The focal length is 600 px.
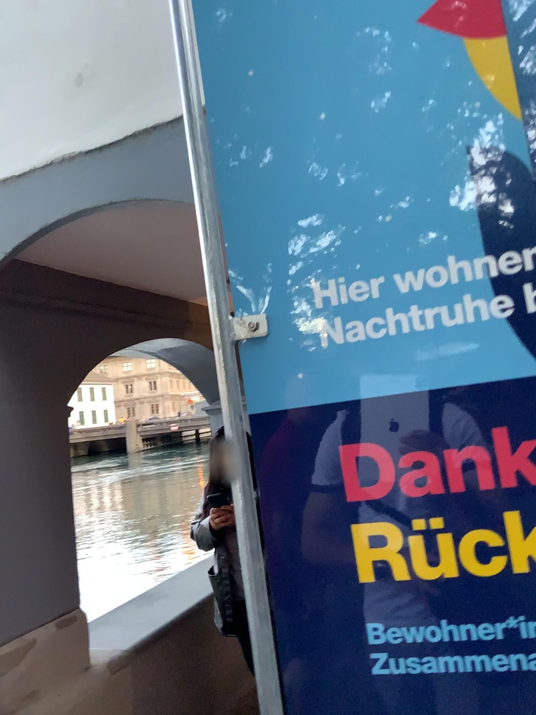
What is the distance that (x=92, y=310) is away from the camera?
8.16 feet

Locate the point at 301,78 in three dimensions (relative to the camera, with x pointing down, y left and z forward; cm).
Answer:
(-36, -5, 78)

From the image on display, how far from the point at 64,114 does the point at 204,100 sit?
1.16 meters

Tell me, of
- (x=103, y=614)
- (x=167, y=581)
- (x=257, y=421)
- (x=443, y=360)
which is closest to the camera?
(x=443, y=360)

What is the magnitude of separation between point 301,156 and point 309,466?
401 mm

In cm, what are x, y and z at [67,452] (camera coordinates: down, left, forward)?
(39, 75, 225)

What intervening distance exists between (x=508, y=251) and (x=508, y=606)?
1.35 feet

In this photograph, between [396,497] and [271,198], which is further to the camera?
[271,198]

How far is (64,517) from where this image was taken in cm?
217

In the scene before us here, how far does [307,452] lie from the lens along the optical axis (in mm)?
756

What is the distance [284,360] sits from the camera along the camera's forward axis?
769 mm

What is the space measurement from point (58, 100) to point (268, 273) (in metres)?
1.36

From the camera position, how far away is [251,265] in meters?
0.79

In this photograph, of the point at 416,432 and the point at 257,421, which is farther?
the point at 257,421

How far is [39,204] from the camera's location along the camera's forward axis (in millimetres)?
1836

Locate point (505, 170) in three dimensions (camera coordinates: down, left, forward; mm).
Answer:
(-214, -285, 712)

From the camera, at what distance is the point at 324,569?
0.74 metres

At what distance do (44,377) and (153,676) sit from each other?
127cm

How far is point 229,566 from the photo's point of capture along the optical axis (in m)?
2.48

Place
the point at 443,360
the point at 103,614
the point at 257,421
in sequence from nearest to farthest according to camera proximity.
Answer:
the point at 443,360
the point at 257,421
the point at 103,614

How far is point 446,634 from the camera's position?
70cm

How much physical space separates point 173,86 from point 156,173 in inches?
9.2

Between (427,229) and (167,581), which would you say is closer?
(427,229)
